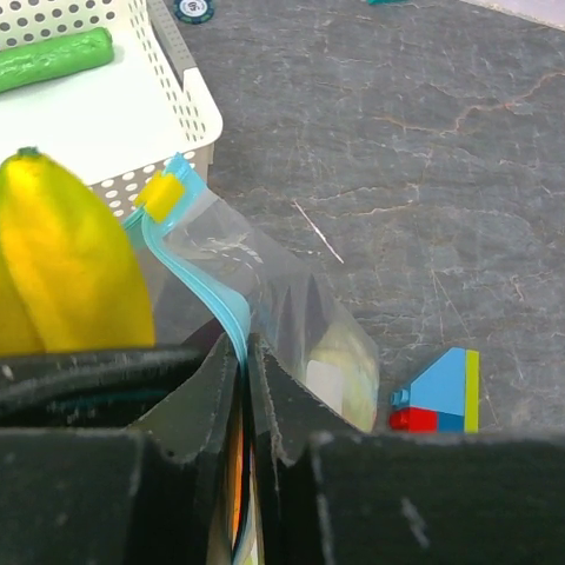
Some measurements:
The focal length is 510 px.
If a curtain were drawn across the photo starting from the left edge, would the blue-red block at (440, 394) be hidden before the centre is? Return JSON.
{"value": "no"}
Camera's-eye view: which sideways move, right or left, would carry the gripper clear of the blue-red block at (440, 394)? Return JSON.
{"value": "left"}
